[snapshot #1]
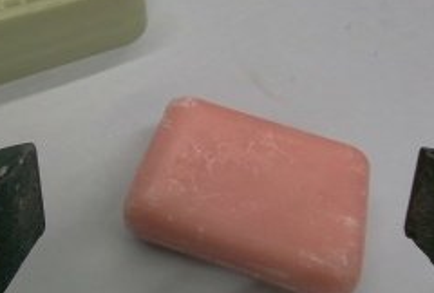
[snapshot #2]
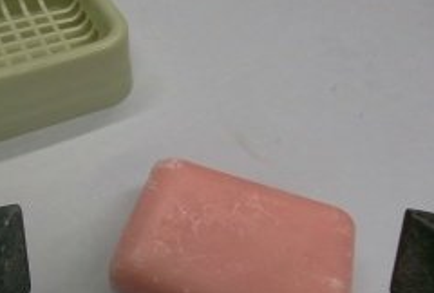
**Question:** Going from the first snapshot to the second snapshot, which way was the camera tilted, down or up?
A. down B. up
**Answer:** B

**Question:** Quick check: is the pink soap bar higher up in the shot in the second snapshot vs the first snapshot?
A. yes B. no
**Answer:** B

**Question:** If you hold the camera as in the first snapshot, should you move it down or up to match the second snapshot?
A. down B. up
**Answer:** B

